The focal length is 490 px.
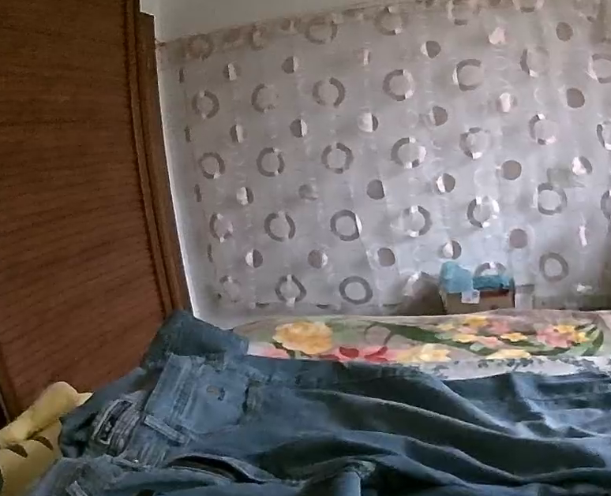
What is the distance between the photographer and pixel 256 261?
2.48m

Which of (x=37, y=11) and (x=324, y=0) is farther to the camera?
(x=324, y=0)

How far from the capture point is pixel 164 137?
8.559 feet

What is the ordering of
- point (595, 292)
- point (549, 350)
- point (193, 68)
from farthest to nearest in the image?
point (193, 68)
point (595, 292)
point (549, 350)

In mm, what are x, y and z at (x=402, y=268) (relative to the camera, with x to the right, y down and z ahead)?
(448, 91, 2249)

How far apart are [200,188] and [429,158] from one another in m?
1.16

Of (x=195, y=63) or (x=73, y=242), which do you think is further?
(x=195, y=63)

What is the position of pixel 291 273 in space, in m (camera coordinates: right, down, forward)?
(-0.067, 0.123, 2.418)

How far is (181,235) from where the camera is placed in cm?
261.0

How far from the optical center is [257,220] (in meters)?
2.46

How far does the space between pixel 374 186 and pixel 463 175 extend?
0.41 m

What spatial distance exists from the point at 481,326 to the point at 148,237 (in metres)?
1.09

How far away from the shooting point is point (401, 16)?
214.5cm

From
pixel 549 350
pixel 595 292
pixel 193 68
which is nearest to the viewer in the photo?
pixel 549 350

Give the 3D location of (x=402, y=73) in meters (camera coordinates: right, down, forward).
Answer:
(0.414, -0.827, 2.167)

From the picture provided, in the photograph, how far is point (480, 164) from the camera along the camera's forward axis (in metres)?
2.09

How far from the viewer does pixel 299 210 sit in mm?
2374

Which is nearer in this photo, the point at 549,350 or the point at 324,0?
the point at 549,350

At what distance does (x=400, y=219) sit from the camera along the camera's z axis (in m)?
2.23

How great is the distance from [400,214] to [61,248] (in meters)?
1.49

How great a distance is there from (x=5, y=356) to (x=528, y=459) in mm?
1117

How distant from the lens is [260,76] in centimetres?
239.3

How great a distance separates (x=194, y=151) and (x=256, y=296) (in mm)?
837
